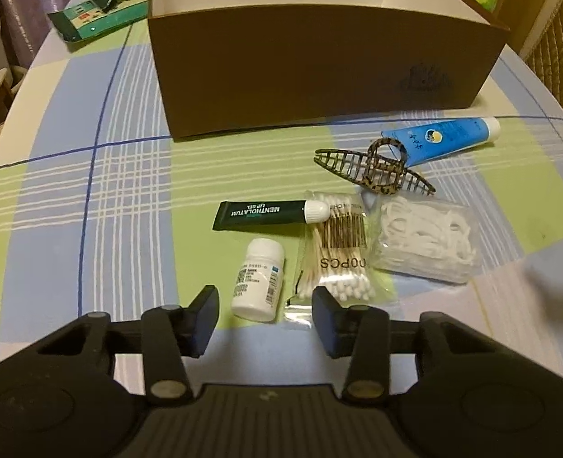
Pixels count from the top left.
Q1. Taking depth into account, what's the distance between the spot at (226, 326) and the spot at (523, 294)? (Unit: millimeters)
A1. The distance is about 246mm.

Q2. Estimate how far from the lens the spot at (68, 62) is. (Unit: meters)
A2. Roughly 0.327m.

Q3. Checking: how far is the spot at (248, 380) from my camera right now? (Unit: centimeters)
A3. Estimated at 19.2cm.

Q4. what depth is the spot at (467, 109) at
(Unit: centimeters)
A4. It's about 34.7cm away.

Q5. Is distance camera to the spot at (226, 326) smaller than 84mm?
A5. Nope.

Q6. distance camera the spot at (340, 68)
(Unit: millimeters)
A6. I'd say 252mm.

